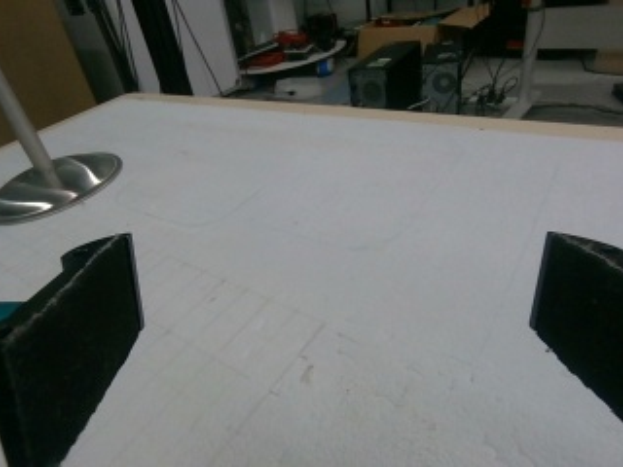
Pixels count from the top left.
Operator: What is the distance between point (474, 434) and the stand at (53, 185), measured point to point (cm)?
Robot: 44.0
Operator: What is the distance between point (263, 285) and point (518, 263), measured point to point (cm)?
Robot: 14.8
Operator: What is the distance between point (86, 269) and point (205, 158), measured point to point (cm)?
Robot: 38.2
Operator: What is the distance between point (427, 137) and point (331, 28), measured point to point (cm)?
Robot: 314.0
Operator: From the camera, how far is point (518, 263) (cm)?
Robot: 24.5
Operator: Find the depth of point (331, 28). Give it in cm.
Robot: 317.8
